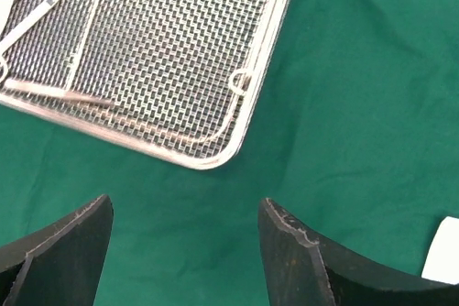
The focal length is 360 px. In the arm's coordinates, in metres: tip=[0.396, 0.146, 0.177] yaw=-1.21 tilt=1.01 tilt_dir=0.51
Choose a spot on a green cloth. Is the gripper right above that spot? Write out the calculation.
Green cloth: at (368, 140)
Where the gripper would land: (233, 205)
Error right in the image ≈ 0.107 m
Error up in the image ≈ 0.052 m
Image right, in the arm's axes = (cos(yaw), sin(yaw)) = (cos(-1.21), sin(-1.21)) = (0.353, -0.936)
Image up, in the arm's axes = (-sin(yaw), cos(yaw)) = (0.936, 0.353)
Move = error right × image right + error up × image up = 0.107 × (0.353, -0.936) + 0.052 × (0.936, 0.353) = (0.086, -0.082) m
New position = tip + move = (0.396, 0.146) + (0.086, -0.082) = (0.482, 0.064) m
Distance to move = √(0.086² + (-0.082)²) = 0.119 m
Lined up (within 0.02 m)? 0.119 ≥ 0.02, so no
